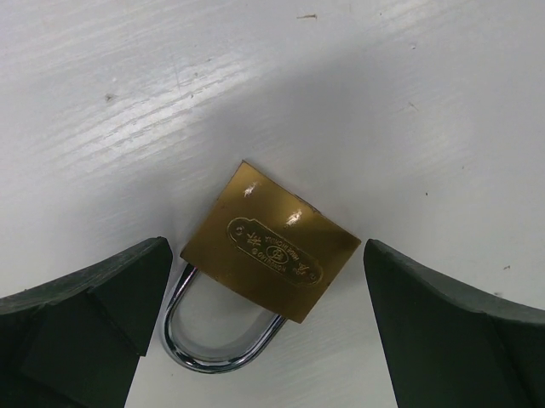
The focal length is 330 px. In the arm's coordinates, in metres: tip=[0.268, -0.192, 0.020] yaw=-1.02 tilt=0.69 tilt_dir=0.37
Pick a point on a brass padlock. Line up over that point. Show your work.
Brass padlock: at (264, 242)
Spot straight below the gripper: (265, 243)
Gap right in the image ≈ -0.001 m
Gap up in the image ≈ 0.002 m
Image right, in the arm's axes = (cos(yaw), sin(yaw)) = (cos(-1.02), sin(-1.02)) = (0.523, -0.852)
Image up, in the arm's axes = (-sin(yaw), cos(yaw)) = (0.852, 0.523)
Move = gap right × image right + gap up × image up = -0.001 × (0.523, -0.852) + 0.002 × (0.852, 0.523) = (0.001, 0.002) m
New position = tip + move = (0.268, -0.192) + (0.001, 0.002) = (0.269, -0.190) m
Distance to move = √(0.001² + 0.002²) = 0.002 m
Lined up to begin with (within 0.02 m)? 0.002 < 0.02, so yes
